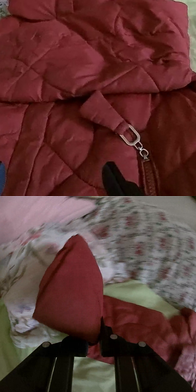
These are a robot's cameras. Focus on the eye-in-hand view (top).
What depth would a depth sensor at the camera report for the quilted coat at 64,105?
About 23.2cm.
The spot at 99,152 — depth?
About 18.3cm.
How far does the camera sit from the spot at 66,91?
About 22.6cm.
